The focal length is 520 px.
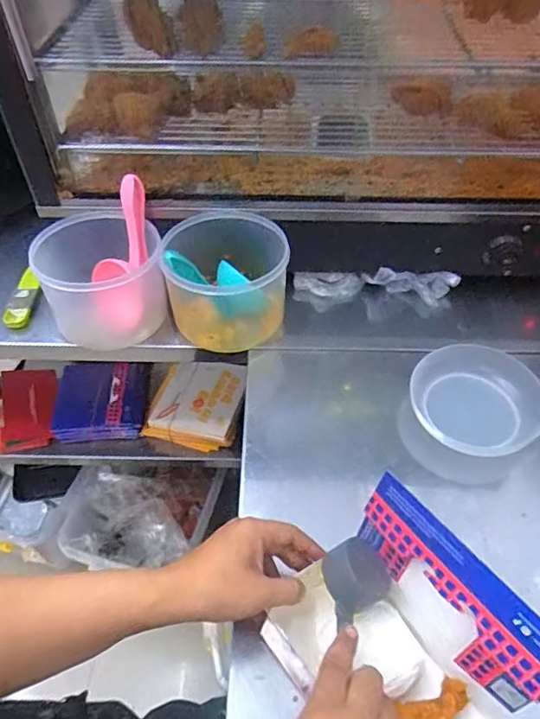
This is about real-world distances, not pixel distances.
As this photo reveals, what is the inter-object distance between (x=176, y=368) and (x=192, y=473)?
0.240 m

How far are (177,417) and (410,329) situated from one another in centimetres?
47.0

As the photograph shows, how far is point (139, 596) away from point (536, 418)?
1.583ft

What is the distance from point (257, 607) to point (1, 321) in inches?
22.76

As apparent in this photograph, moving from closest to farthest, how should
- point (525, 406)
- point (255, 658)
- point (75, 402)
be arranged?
point (255, 658)
point (525, 406)
point (75, 402)

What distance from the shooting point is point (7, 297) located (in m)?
0.806

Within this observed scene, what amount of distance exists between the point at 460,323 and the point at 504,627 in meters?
0.562

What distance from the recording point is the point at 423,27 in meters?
0.763

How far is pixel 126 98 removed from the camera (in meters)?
0.746

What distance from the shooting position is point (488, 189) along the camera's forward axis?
2.506 feet

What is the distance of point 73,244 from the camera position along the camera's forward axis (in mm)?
756

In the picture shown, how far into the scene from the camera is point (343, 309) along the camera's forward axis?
0.829m

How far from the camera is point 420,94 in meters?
0.796

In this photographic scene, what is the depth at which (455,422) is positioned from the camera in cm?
64.9

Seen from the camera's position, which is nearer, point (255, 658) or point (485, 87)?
point (255, 658)

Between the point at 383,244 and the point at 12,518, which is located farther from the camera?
the point at 12,518

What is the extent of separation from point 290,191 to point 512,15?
393 mm

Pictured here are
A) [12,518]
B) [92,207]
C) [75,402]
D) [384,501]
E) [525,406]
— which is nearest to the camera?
[384,501]

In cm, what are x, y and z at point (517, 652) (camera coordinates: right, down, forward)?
(17.2, 20.3, 36.3)

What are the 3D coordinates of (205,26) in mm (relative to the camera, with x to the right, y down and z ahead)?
(-82, -426, 671)

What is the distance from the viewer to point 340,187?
78.1cm

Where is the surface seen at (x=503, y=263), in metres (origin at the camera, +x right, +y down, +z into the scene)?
(0.345, -0.143, 0.777)

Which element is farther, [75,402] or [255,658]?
[75,402]
